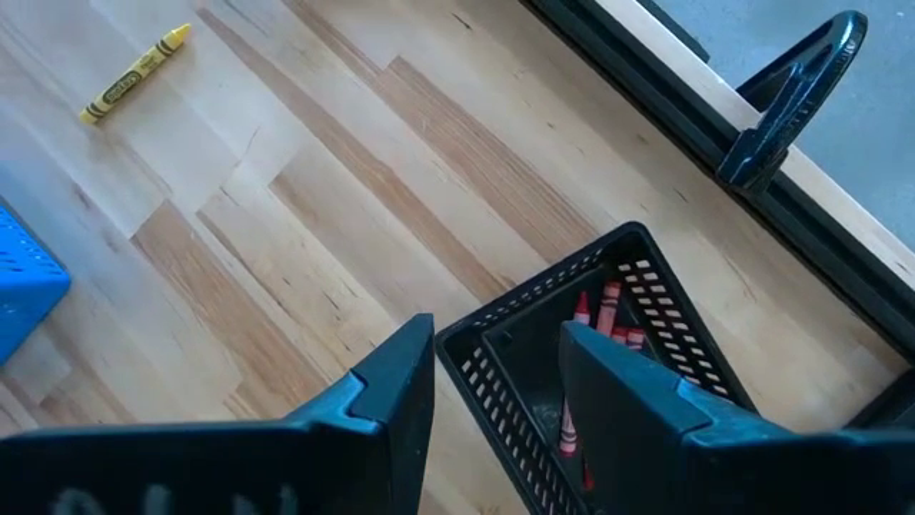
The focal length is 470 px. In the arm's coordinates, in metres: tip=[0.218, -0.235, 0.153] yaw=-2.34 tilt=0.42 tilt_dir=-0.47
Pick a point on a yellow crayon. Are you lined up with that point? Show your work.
Yellow crayon: at (153, 57)
Going straight down, the gripper lands at: (517, 306)
Error right in the image ≈ -0.230 m
Error up in the image ≈ 0.151 m
Image right, in the arm's axes = (cos(yaw), sin(yaw)) = (cos(-2.34), sin(-2.34)) = (-0.696, -0.718)
Image up, in the arm's axes = (-sin(yaw), cos(yaw)) = (0.718, -0.696)
Move = error right × image right + error up × image up = -0.230 × (-0.696, -0.718) + 0.151 × (0.718, -0.696) = (0.268, 0.060) m
Goal = tip + move = (0.218, -0.235) + (0.268, 0.060) = (0.486, -0.175) m
Distance to move = √(0.268² + 0.060²) = 0.275 m
Lined up (within 0.02 m)? 0.275 ≥ 0.02, so no
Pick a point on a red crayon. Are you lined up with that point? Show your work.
Red crayon: at (611, 288)
Going straight down, the gripper lands at: (517, 306)
Error right in the image ≈ 0.050 m
Error up in the image ≈ 0.008 m
Image right, in the arm's axes = (cos(yaw), sin(yaw)) = (cos(-2.34), sin(-2.34)) = (-0.696, -0.718)
Image up, in the arm's axes = (-sin(yaw), cos(yaw)) = (0.718, -0.696)
Move = error right × image right + error up × image up = 0.050 × (-0.696, -0.718) + 0.008 × (0.718, -0.696) = (-0.029, -0.041) m
Goal = tip + move = (0.218, -0.235) + (-0.029, -0.041) = (0.189, -0.276) m
Distance to move = √((-0.029)² + (-0.041)²) = 0.050 m
Lined up (within 0.02 m)? 0.050 ≥ 0.02, so no
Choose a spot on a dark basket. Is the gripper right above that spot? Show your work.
Dark basket: at (496, 349)
Going straight down, the gripper lands at: (517, 306)
Error right in the image ≈ -0.013 m
Error up in the image ≈ -0.028 m
Image right, in the arm's axes = (cos(yaw), sin(yaw)) = (cos(-2.34), sin(-2.34)) = (-0.696, -0.718)
Image up, in the arm's axes = (-sin(yaw), cos(yaw)) = (0.718, -0.696)
Move = error right × image right + error up × image up = -0.013 × (-0.696, -0.718) + (-0.028) × (0.718, -0.696) = (-0.011, 0.029) m
Goal = tip + move = (0.218, -0.235) + (-0.011, 0.029) = (0.207, -0.206) m
Distance to move = √((-0.011)² + 0.029²) = 0.031 m
Lined up (within 0.02 m)? 0.031 ≥ 0.02, so no
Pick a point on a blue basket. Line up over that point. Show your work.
Blue basket: at (33, 276)
Going straight down, the gripper lands at: (517, 306)
Error right in the image ≈ -0.286 m
Error up in the image ≈ 0.012 m
Image right, in the arm's axes = (cos(yaw), sin(yaw)) = (cos(-2.34), sin(-2.34)) = (-0.696, -0.718)
Image up, in the arm's axes = (-sin(yaw), cos(yaw)) = (0.718, -0.696)
Move = error right × image right + error up × image up = -0.286 × (-0.696, -0.718) + 0.012 × (0.718, -0.696) = (0.208, 0.197) m
Goal = tip + move = (0.218, -0.235) + (0.208, 0.197) = (0.426, -0.038) m
Distance to move = √(0.208² + 0.197²) = 0.286 m
Lined up to begin with (within 0.02 m)? 0.286 ≥ 0.02, so no
